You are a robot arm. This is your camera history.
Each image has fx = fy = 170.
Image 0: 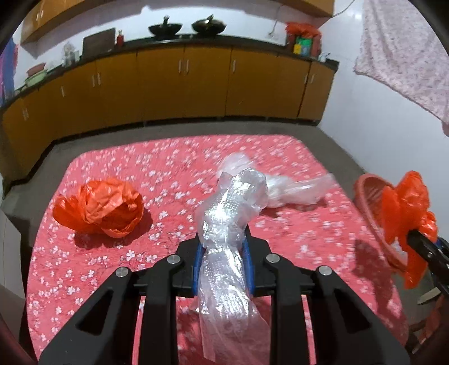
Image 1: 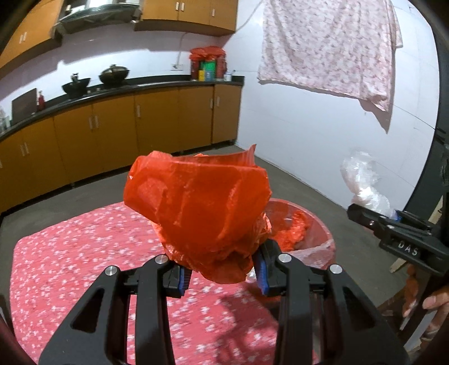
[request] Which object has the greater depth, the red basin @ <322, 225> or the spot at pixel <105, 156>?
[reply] The spot at pixel <105, 156>
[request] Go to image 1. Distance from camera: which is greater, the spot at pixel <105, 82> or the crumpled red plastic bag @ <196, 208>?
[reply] The spot at pixel <105, 82>
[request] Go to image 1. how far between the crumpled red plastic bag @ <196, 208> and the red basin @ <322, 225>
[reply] 422 millimeters
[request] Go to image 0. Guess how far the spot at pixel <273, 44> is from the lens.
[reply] 1469 millimeters
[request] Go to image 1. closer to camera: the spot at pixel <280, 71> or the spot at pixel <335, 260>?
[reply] The spot at pixel <335, 260>
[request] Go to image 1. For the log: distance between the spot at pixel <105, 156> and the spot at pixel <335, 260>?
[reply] 1878 millimeters
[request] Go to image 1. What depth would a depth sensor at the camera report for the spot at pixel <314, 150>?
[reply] 1288 millimeters
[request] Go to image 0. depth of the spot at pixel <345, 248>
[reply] 188 millimeters
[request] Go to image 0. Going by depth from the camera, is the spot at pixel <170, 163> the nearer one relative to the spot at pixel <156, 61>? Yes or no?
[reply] Yes
